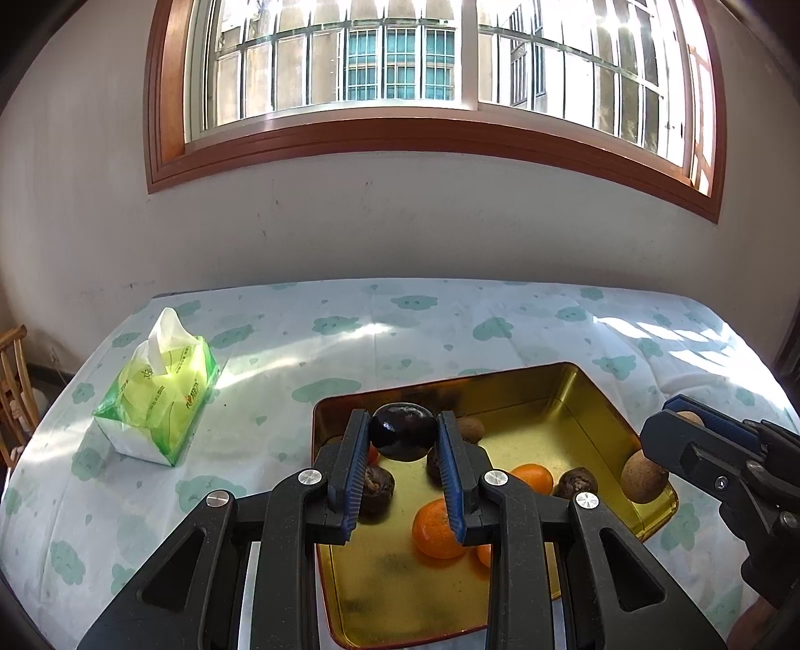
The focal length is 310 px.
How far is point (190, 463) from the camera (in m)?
0.21
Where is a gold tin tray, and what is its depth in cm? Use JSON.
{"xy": [387, 594], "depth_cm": 14.2}
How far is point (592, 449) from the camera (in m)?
0.23
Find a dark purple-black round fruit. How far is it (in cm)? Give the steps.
Location: (404, 432)
Edge pixels: (403, 402), (403, 461)
Size in the image = 461 − 402 = 59 px
True size ≈ 2.3 cm
Distance = focal length × true size / size in the image = 310 × 2.3 / 59 = 12.1 cm
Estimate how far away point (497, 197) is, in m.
0.54
